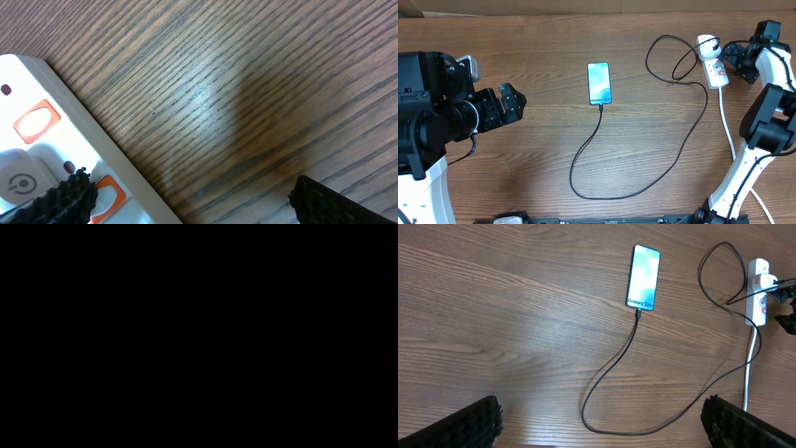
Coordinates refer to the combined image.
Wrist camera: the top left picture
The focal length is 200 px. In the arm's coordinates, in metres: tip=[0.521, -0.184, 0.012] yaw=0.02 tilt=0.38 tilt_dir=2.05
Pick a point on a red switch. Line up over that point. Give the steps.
Red switch: pixel (34, 121)
Where the gripper would land: (203, 169)
Offset right in the picture ≈ -0.088 m
Offset up in the picture ≈ 0.028 m
Picture right, in the arm's axes = (cos(yaw), sin(yaw)) = (cos(0.02), sin(0.02)) = (1.000, 0.020)
Picture up, in the arm's axes = (-sin(yaw), cos(yaw)) = (-0.020, 1.000)
Move = offset right · picture right + offset up · picture up = -0.088 · (1.000, 0.020) + 0.028 · (-0.020, 1.000) = (-0.089, 0.026) m
Goal = tip + move = (0.521, -0.184) + (-0.089, 0.026) = (0.432, -0.158) m
Length of the move = √((-0.089)² + 0.026²) = 0.093 m
Already lined up (within 0.02 m)? 0.093 ≥ 0.02, so no
